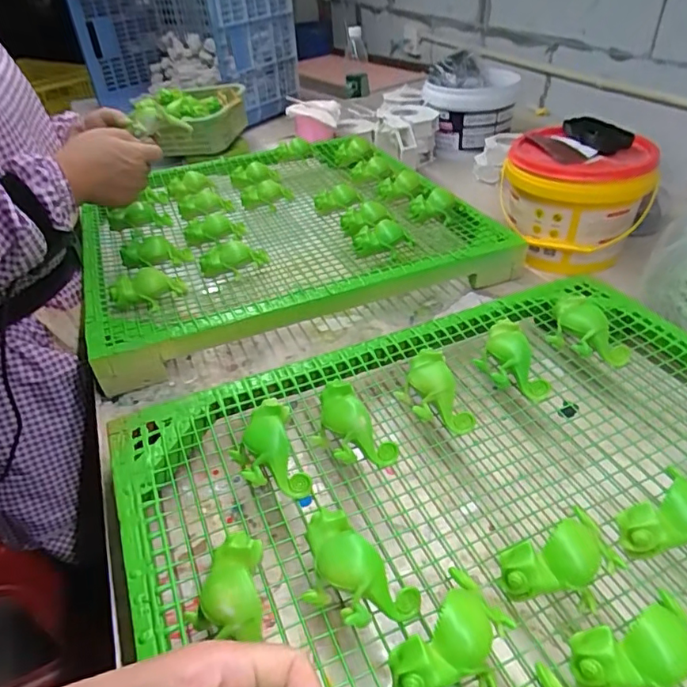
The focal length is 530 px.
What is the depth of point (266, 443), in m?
0.449
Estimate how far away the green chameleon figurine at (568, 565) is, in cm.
38.0
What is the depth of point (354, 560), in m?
0.358
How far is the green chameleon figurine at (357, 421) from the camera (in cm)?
48.9
